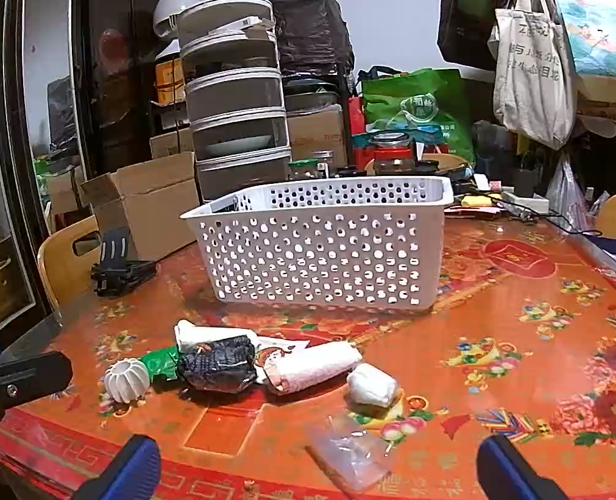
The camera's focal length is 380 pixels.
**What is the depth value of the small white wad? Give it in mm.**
254 millimeters

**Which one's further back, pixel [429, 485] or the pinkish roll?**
the pinkish roll

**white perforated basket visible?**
yep

